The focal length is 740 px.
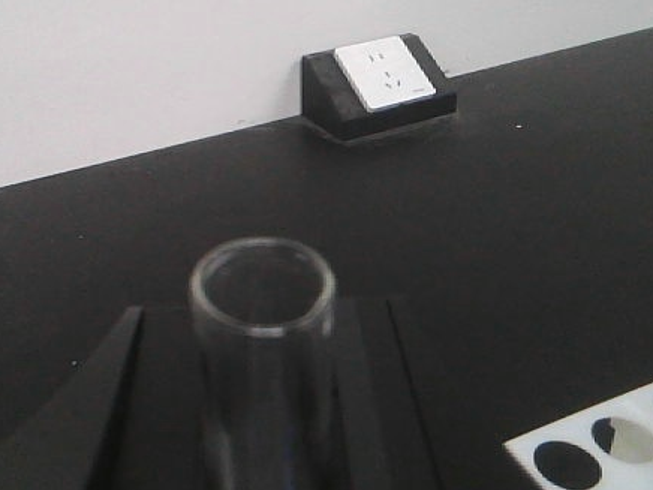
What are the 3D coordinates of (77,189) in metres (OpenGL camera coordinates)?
(-0.231, 0.051, -0.672)

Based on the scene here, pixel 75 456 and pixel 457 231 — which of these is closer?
pixel 75 456

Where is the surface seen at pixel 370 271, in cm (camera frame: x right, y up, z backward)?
(3.3, -2.0, -56.5)

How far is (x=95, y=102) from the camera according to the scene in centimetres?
68.8

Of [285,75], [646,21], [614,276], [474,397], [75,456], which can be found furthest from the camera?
[646,21]

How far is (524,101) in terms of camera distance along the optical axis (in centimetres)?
84.4

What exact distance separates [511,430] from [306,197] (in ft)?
0.957

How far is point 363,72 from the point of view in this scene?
781 mm

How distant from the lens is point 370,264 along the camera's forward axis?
0.572 metres

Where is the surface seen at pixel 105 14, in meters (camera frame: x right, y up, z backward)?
(-0.202, 0.212, -0.652)

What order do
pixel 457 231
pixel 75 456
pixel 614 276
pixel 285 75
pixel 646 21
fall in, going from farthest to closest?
pixel 646 21, pixel 285 75, pixel 457 231, pixel 614 276, pixel 75 456

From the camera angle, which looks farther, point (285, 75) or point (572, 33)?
point (572, 33)

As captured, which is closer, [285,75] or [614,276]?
[614,276]

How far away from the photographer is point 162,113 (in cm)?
73.2

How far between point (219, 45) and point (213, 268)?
680 mm

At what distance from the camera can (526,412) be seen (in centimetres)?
44.8

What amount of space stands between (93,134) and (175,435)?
0.663 m

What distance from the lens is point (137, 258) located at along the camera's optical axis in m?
0.575

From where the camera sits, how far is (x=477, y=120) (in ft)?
2.627

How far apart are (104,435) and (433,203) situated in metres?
0.586

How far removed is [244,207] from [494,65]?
456 millimetres

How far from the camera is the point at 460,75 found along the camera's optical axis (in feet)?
3.000

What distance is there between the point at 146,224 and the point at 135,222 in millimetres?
10
